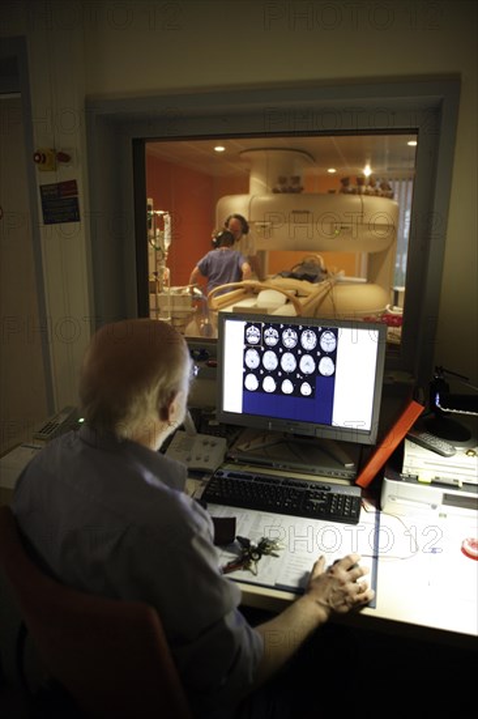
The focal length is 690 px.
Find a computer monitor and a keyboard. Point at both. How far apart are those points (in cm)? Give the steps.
Computer monitor: at (301, 375), depth: about 196.6 cm
Keyboard: at (285, 496), depth: about 182.8 cm
Difference across the image: about 32.0 cm
Depth difference = 196.6 - 182.8 = 13.8 cm
Straight-line distance = sqrt(difference across the image^2 + depth difference^2) = sqrt(32.0^2 + 13.8^2) = 34.8 cm
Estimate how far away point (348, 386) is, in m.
1.928
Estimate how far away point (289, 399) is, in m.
1.994
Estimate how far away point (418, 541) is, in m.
1.704
